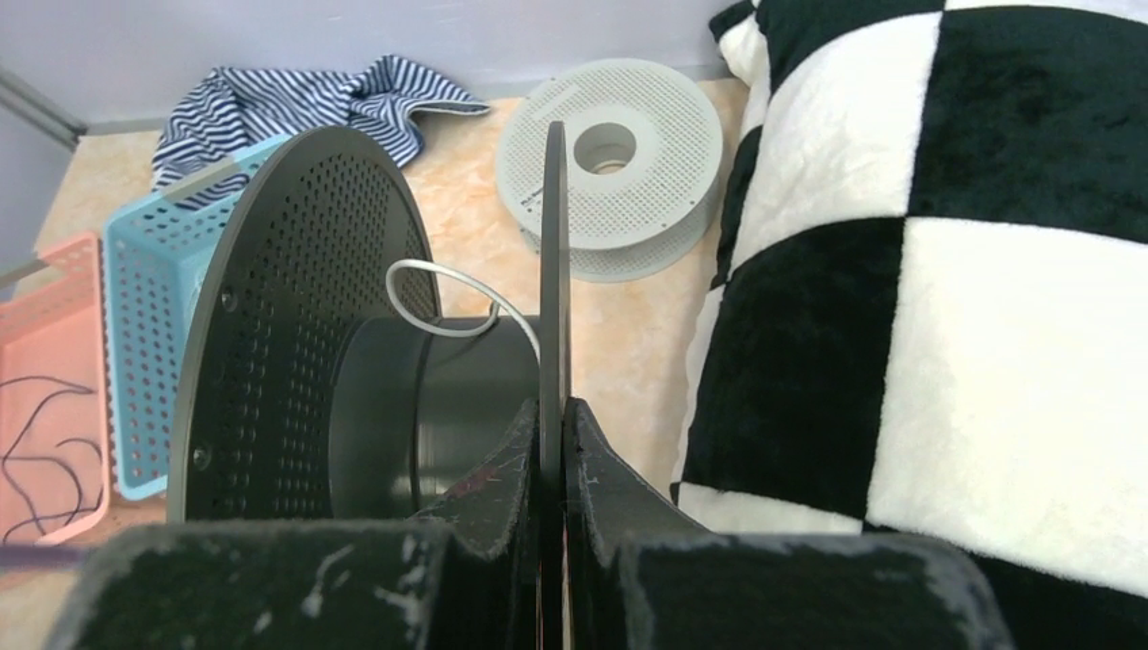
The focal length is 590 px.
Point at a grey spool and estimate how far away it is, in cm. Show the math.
Position in the image: (635, 111)
Edge pixels: (496, 170), (718, 170)
Apparent size = 718 - 496 = 222 px
Real size ≈ 19.2 cm
Distance from the camera = focal length × real size / apparent size = 590 × 19.2 / 222 = 51.0 cm
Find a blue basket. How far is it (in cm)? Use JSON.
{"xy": [161, 236], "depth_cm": 59.9}
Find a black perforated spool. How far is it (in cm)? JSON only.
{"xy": [344, 412], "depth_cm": 15.5}
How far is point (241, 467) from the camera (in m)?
0.117
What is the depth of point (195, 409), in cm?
10.4
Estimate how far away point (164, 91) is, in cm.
71.2
